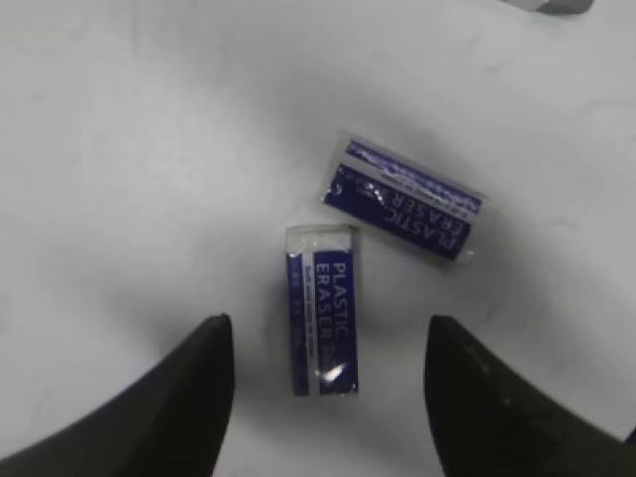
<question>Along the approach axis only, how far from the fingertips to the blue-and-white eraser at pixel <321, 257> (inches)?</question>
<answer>1.2</answer>
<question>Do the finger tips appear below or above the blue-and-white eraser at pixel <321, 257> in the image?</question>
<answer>Below.</answer>
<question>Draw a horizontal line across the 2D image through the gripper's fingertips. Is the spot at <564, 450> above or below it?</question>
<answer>Below.</answer>
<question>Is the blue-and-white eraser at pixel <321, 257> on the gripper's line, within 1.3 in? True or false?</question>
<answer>True.</answer>
